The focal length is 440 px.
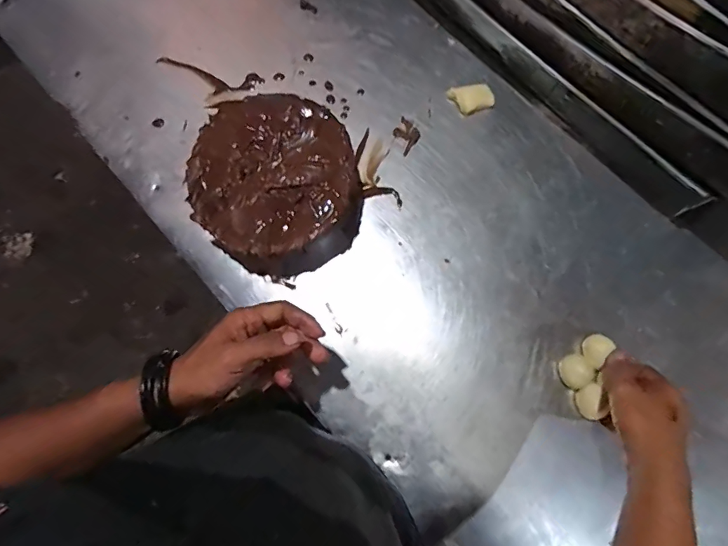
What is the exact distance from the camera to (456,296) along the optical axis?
50.9 centimetres

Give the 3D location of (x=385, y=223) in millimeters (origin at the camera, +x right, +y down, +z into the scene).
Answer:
(26, -60, 530)

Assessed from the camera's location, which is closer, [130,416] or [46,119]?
[130,416]

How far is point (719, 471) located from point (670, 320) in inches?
6.36

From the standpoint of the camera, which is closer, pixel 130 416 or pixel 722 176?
pixel 130 416

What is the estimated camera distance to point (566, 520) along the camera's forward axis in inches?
18.19

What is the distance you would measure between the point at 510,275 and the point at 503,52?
0.891 ft

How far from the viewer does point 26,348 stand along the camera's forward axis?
1341mm

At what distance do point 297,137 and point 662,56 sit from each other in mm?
356

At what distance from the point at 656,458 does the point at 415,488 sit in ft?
0.745

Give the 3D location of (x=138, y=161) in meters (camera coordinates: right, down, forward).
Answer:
(-0.282, -0.140, 0.551)

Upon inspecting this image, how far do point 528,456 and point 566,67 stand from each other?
16.95 inches

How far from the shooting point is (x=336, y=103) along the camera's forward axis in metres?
0.561

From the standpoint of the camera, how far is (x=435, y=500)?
18.25 inches

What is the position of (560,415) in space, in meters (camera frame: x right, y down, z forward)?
(0.216, 0.157, 0.482)

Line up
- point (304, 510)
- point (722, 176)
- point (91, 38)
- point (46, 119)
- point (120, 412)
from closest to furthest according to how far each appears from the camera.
point (304, 510) < point (120, 412) < point (722, 176) < point (91, 38) < point (46, 119)

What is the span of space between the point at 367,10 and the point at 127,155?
37.4 centimetres

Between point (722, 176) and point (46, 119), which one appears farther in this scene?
point (46, 119)

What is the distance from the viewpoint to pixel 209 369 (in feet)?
1.087

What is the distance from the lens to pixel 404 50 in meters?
0.587

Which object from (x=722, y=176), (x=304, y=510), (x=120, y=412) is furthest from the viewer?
(x=722, y=176)

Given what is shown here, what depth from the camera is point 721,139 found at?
0.416 m

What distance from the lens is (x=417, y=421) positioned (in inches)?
19.10
